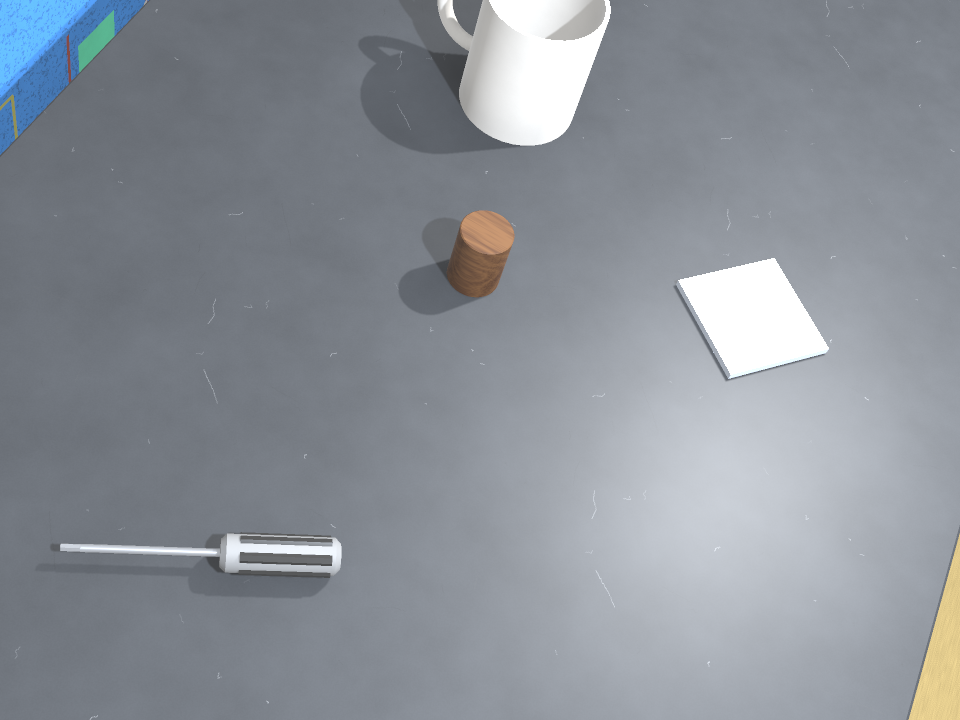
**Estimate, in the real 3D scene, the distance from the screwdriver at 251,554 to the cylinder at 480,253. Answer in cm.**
Roughly 22.9 cm.

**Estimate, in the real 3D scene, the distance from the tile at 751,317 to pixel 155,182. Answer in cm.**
Roughly 38.4 cm.

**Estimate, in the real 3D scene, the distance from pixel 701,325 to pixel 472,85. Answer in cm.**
Roughly 22.0 cm.

